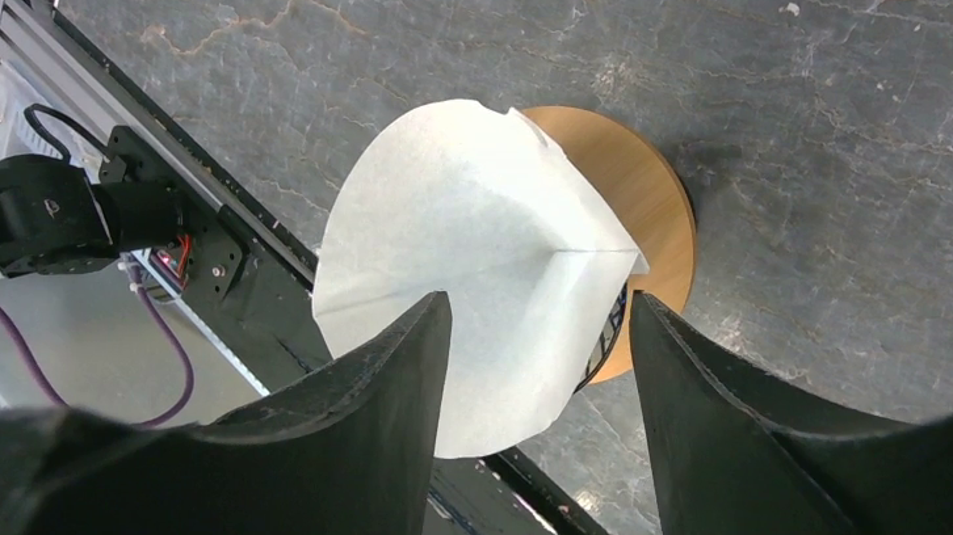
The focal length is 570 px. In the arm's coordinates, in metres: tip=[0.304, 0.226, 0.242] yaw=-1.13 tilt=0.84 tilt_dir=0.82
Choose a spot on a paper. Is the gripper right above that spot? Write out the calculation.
Paper: at (469, 217)
Spot straight below the gripper: (545, 301)
Gap right in the image ~ -0.025 m
Gap up in the image ~ 0.023 m
Image right, in the arm's axes = (cos(yaw), sin(yaw)) = (cos(-1.13), sin(-1.13)) = (0.427, -0.904)
Image up, in the arm's axes = (-sin(yaw), cos(yaw)) = (0.904, 0.427)
Move = gap right * image right + gap up * image up = -0.025 * (0.427, -0.904) + 0.023 * (0.904, 0.427) = (0.010, 0.032) m
Target = tip + move = (0.304, 0.226) + (0.010, 0.032) = (0.314, 0.258) m
Length of the move = sqrt(0.010**2 + 0.032**2) = 0.034 m
Lined up (within 0.02 m)? 0.034 >= 0.02, so no
